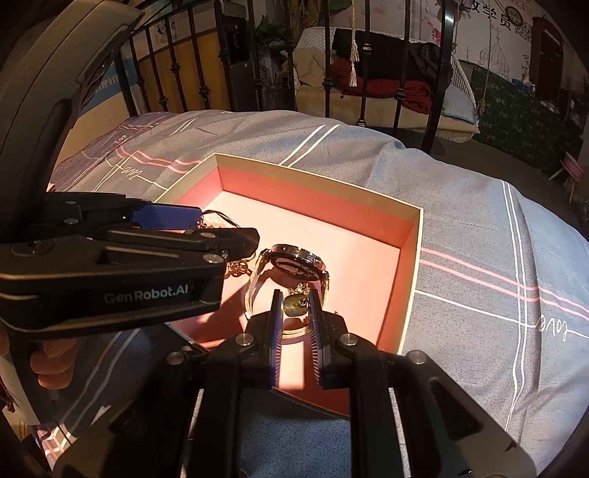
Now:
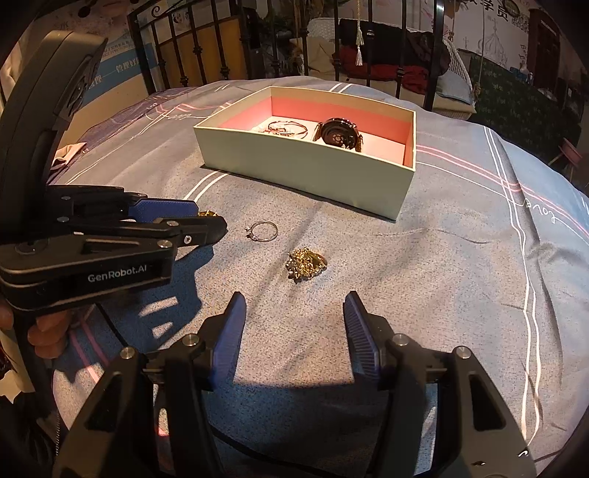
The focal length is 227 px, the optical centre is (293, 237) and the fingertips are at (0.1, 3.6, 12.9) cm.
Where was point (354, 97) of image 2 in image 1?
[331, 181]
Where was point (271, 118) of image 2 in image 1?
[221, 196]
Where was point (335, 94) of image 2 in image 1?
[300, 171]
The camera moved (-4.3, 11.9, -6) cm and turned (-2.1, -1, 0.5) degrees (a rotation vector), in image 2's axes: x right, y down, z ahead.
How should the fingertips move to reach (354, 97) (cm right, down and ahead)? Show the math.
In image 1: (331, 181)
Lens distortion: too large to triangulate
Depth ≈ 23.0 cm
Right of the camera ≈ 7.5 cm
Down from the camera ≈ -17.0 cm
From the fingertips = (right, down, depth) − fingertips = (7.5, -17.0, 23.0) − (0.1, 3.6, 12.9) = (7.4, -20.6, 10.1) cm
If I closed now, would that point be between the fingertips? no
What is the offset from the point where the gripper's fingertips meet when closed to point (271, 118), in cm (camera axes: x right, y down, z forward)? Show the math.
In image 1: (221, 196)
Lens distortion: too large to triangulate
Depth ≈ 29.1 cm
Right of the camera ≈ -3.0 cm
Down from the camera ≈ -17.0 cm
From the fingertips = (right, down, depth) − fingertips = (-3.0, -17.0, 29.1) − (0.1, 3.6, 12.9) = (-3.1, -20.6, 16.2) cm
If I closed now, would that point be between the fingertips? no
